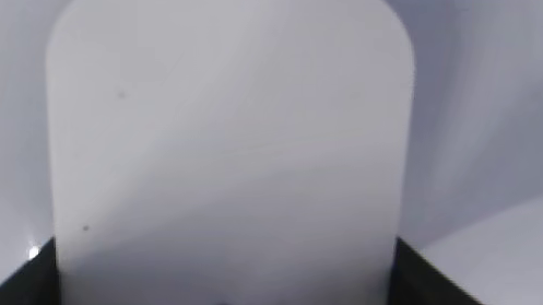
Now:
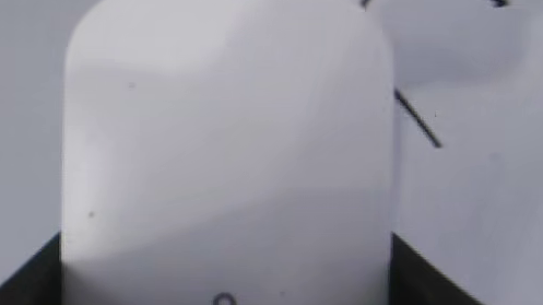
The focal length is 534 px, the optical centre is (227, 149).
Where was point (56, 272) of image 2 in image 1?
on the gripper
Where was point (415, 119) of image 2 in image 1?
out of view
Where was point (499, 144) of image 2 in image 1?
out of view
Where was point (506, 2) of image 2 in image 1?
out of view
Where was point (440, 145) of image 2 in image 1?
out of view
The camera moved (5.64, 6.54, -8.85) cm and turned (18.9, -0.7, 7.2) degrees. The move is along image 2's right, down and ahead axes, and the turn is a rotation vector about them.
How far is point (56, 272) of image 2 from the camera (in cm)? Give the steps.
Match in image 1: it moves with the camera, so can't triangulate
Depth ≈ 9.7 cm
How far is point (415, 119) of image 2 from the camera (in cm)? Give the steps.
Match in image 1: out of view, so can't triangulate
Depth ≈ 19.6 cm
